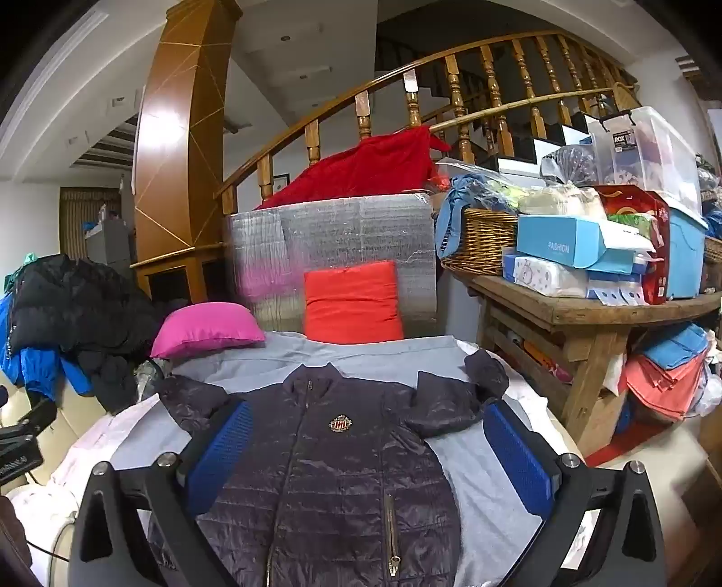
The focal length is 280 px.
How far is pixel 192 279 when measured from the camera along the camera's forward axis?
1.049 metres

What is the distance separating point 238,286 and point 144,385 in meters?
0.706

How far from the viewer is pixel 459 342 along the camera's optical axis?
945 millimetres

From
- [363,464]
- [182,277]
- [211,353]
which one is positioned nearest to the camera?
[363,464]

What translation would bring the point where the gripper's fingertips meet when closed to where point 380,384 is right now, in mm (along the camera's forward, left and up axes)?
(564, -35, -131)

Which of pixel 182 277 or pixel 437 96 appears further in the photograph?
pixel 437 96

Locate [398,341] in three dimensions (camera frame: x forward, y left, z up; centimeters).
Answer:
(99.4, -11.5, -8.5)

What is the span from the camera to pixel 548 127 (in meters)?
1.100

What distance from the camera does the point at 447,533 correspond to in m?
0.292

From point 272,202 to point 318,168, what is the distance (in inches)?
10.44

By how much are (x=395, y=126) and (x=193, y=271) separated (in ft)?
12.214

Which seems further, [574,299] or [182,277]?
[182,277]

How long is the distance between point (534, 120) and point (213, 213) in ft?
6.024

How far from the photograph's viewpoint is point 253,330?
2.828 ft

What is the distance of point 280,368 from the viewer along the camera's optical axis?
0.851 m

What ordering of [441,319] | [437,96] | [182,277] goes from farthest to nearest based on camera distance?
[437,96] → [441,319] → [182,277]

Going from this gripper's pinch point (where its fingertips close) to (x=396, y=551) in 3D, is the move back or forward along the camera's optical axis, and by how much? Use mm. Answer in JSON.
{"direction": "forward", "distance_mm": 146}

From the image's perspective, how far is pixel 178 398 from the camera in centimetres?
66.6

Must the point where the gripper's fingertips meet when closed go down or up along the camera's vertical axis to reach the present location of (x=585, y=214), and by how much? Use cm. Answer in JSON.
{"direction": "up", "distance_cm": 30.2}

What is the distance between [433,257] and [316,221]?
0.549 m

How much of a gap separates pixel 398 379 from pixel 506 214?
58.7cm

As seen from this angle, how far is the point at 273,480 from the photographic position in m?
0.406

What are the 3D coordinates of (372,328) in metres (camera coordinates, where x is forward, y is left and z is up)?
(1.088, -0.022, -0.040)

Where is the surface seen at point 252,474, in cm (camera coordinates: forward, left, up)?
(41.6, 20.5, -28.3)

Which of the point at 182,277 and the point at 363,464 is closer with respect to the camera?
the point at 363,464

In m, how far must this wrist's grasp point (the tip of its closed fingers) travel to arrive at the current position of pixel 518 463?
0.075

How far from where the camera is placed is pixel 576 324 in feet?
1.667
